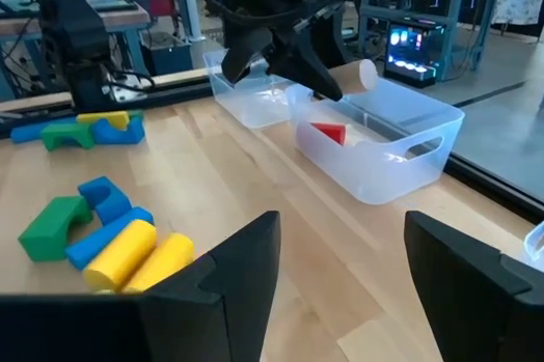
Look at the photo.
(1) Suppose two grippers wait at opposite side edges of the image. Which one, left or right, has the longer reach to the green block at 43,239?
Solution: right
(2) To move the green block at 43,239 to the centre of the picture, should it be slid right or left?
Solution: right
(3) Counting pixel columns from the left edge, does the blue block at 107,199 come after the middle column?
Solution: no
